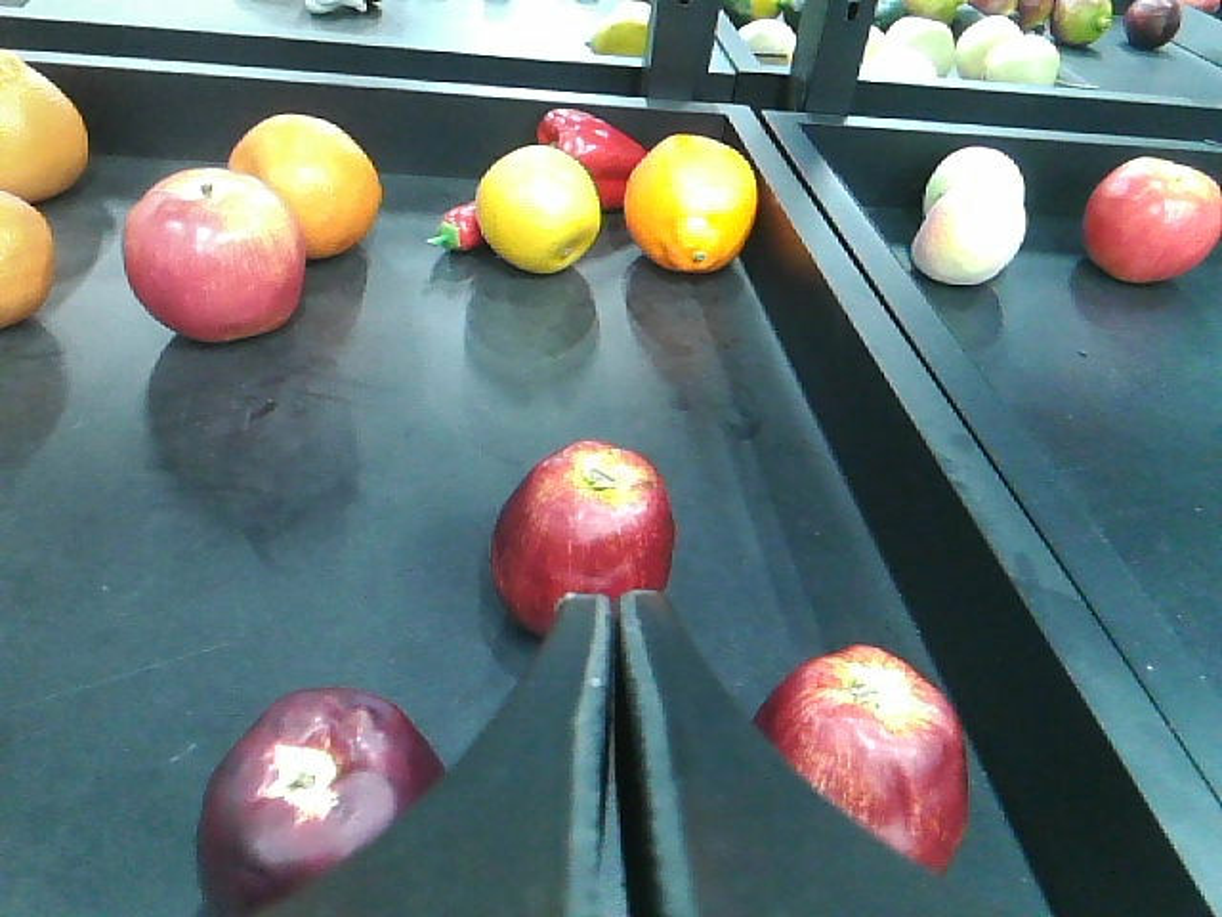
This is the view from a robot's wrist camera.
Using depth, how far is the pinkish apple at (216, 251) from the raised tray divider (cm)?

36.1 cm.

How wide is the lemon, for grasping purposes (cm)?

8.4 cm.

How wide is the peach where the fingers would close on it (cm)?

6.9 cm.

Depth of the lemon from the viewer (cm)?

61.6 cm.

